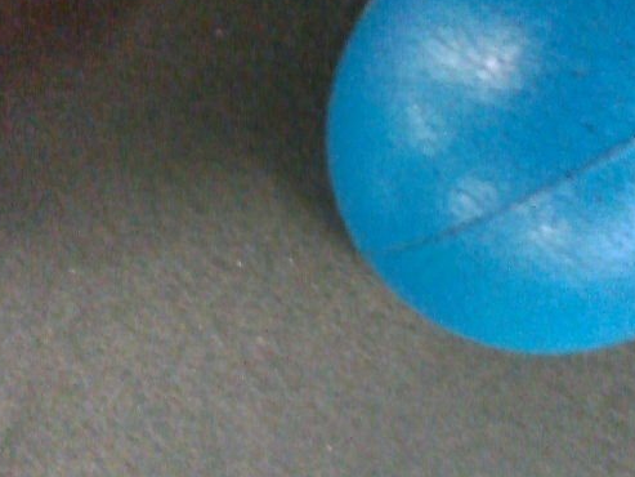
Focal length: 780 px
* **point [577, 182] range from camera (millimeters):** 87
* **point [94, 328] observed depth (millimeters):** 153
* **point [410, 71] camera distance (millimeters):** 95
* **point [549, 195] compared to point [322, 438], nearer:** point [549, 195]
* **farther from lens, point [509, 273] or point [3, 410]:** point [3, 410]
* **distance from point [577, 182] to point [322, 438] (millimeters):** 81
